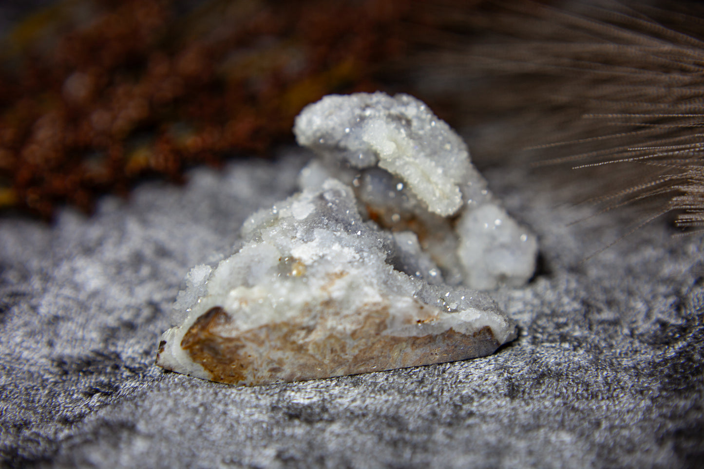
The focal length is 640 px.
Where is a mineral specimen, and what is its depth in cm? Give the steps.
Pixel: (357, 259)
Edge pixels: (171, 369), (484, 183)
Size in pixels = √((484 - 171)² + (369 - 183)²) = 364 px
True size ≈ 5.6 cm
Depth = focal length · true size / size in pixels = 640 · 5.6 / 364 = 9.8 cm
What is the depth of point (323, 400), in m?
0.10
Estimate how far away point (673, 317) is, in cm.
10.6
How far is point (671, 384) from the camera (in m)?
0.09
